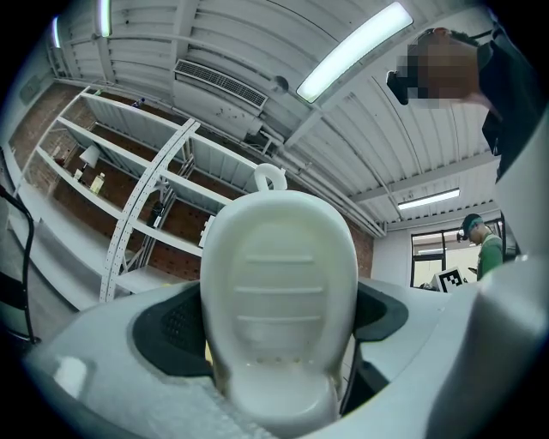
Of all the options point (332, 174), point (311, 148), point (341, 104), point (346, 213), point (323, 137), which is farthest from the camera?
point (346, 213)

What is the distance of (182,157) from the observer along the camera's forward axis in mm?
1220

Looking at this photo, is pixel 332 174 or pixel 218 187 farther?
pixel 332 174

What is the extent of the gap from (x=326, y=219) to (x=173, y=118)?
7.756 ft

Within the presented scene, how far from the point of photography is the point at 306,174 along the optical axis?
1960 mm

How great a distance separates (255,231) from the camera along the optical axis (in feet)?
0.26

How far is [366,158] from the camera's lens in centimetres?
165.9

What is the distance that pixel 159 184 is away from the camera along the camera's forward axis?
0.84 m

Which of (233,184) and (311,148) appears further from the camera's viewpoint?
(311,148)

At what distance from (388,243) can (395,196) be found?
1626 mm

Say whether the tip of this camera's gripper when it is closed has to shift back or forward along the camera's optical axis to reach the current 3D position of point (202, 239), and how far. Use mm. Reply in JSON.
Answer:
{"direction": "forward", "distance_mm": 718}

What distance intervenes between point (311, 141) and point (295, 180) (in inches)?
27.57

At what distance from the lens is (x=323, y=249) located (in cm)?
7.8

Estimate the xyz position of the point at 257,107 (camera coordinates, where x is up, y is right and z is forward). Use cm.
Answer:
(119.8, -19.9, 118.9)

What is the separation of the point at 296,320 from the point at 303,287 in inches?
0.97

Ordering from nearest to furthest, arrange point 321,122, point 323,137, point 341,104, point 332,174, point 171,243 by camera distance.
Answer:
point 171,243
point 341,104
point 321,122
point 323,137
point 332,174

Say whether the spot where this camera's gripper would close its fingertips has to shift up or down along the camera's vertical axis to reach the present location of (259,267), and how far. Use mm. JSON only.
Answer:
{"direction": "up", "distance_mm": 20}

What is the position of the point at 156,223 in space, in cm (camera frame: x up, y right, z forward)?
(-5.9, -83.6, 71.9)

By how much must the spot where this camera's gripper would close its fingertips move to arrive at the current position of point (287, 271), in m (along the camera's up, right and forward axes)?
(0.017, 0.000, -0.031)

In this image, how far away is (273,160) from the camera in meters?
1.80

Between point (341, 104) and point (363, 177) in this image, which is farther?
point (363, 177)

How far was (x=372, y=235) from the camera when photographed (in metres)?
3.32

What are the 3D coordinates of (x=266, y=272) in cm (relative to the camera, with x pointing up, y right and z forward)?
(-3.7, -0.6, 7.9)

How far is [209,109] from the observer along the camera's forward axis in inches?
49.36

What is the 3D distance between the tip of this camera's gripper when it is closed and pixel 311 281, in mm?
38

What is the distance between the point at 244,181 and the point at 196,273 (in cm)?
117.3

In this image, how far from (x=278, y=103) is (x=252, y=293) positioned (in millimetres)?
1939
